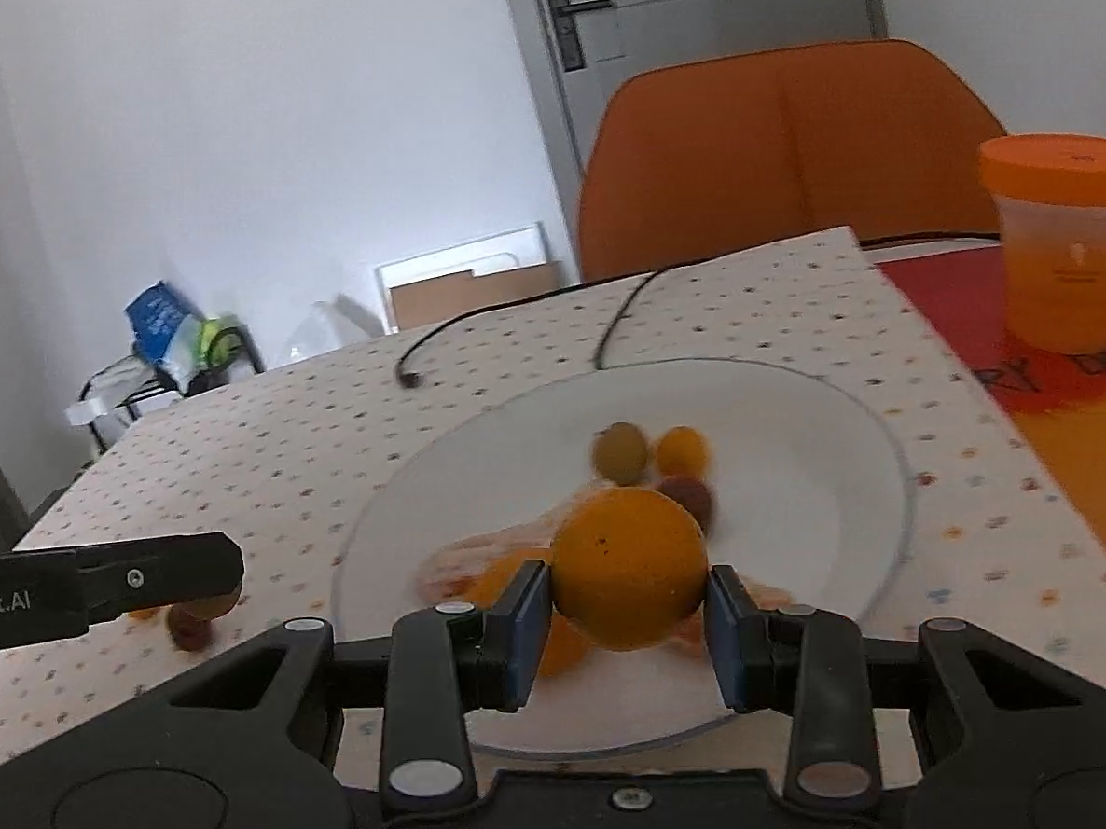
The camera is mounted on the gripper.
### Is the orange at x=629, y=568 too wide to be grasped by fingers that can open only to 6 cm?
nope

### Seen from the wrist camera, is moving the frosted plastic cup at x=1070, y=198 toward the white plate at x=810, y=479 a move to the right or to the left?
left

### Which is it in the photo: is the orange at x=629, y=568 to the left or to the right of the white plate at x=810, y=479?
left

